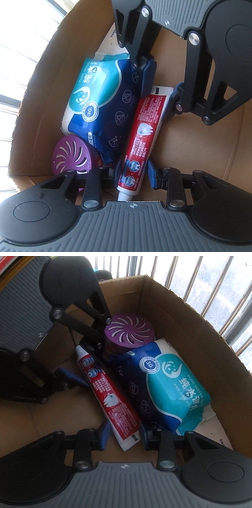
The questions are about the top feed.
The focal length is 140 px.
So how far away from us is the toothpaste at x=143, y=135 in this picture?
I'd estimate 14cm.

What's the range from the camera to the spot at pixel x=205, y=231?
Estimated at 4cm.

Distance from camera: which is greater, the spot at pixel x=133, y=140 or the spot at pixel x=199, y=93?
The spot at pixel x=133, y=140 is farther.

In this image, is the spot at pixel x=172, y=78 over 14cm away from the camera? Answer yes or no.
Yes.

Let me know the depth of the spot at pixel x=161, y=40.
Estimated at 19cm.

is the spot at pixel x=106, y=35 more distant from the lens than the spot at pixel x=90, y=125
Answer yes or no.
Yes.

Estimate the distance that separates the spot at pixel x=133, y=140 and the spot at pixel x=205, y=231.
Roughly 11cm in a straight line.

